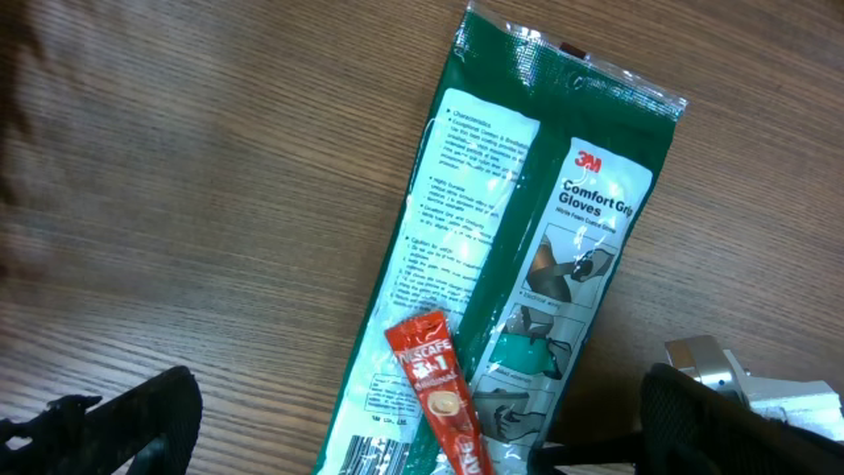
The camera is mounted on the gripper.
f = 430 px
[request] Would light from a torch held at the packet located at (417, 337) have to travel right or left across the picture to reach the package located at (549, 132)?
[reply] right
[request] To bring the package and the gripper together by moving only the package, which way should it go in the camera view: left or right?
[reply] left
